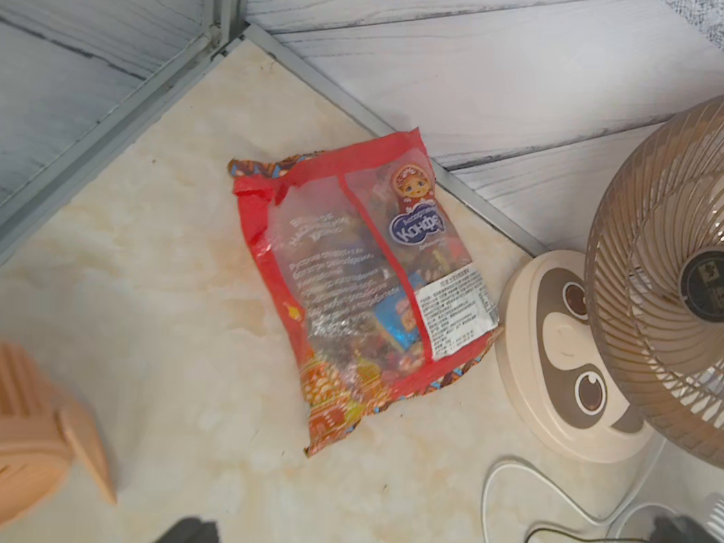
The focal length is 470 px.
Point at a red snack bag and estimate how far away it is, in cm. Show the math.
Pixel: (371, 274)
Opposite edges: (335, 150), (405, 397)
Apparent span = √((405 − 335)² + (397 − 150)²) = 257 px
Physical span ≈ 21.4 cm
Distance = focal length × physical span / apparent span = 470 × 21.4 / 257 = 39.1 cm
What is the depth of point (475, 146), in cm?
49.5
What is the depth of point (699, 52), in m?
0.360
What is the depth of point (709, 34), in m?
0.349
